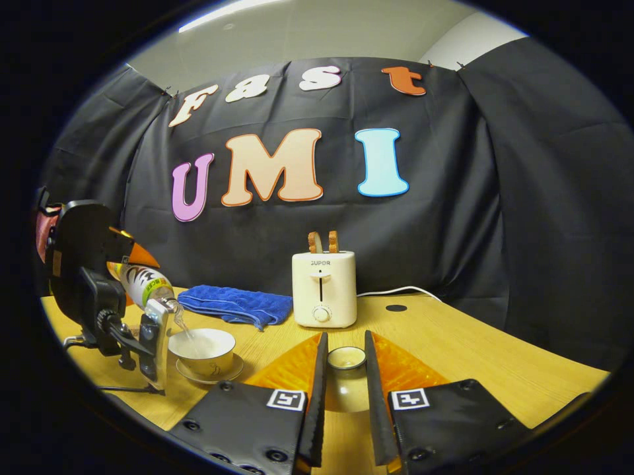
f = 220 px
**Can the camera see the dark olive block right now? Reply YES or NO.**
NO

**Point to the folded blue cloth, then give the depth in cm.**
(236, 305), 46.7 cm

**Find the table. Give the pixel, then the depth in cm.**
(466, 355), 19.9 cm

**Give the pixel coordinates of a cream toaster.**
(324, 289)

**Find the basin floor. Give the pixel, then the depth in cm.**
basin floor not found

